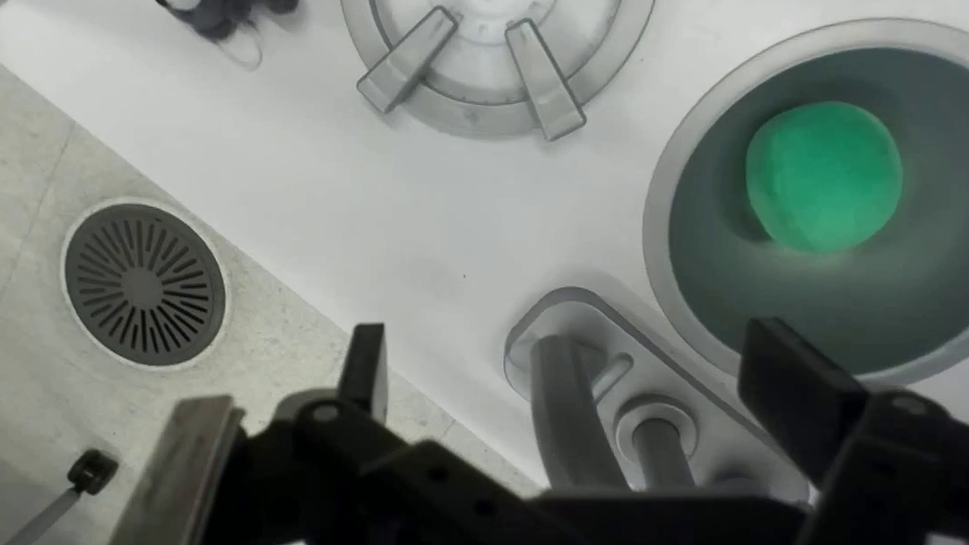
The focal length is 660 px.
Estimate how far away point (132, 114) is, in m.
0.348
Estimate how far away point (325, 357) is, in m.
1.057
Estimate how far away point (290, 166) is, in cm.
34.2
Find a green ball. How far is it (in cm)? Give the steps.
Location: (821, 163)
Endpoints: (806, 105), (842, 249)
Size in pixels = sqrt((842 - 806)^2 + (249 - 105)^2) = 148 px
True size: about 7.0 cm
Depth = focal length * true size / size in pixels = 660 * 7.0 / 148 = 31.2 cm
